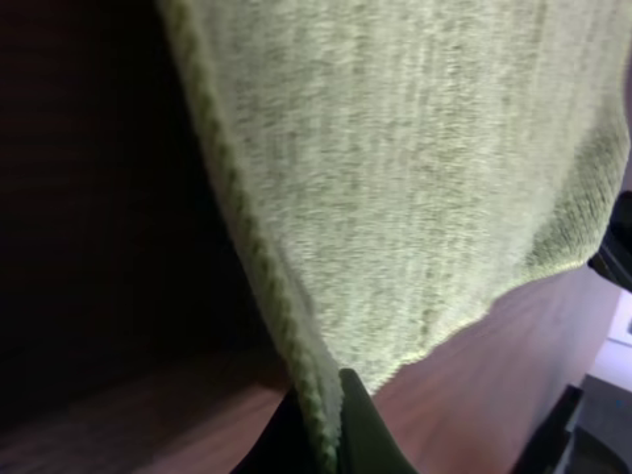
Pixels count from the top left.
**How far does the spot at (59, 212) lie from the point of view of this shot (inches)?**
Around 2.3 inches

**How far does the spot at (541, 202) lie from the point of view of this shot (inches)?**
Around 8.3 inches

**How far does the spot at (370, 341) lie from the point of view of this shot (inches)?**
Around 4.7 inches

**How far does the spot at (275, 192) lie from the point of view of this shot (inches)?**
Around 3.3 inches

**How far does the spot at (263, 154) lie from the point of view of this shot (inches)?**
Around 3.1 inches

**How far does the spot at (335, 202) lie from the point of view of this shot (inches)?**
Around 3.8 inches

**Estimate the camera's range to the spot at (551, 73). (Unit: inches)**
Around 6.8 inches

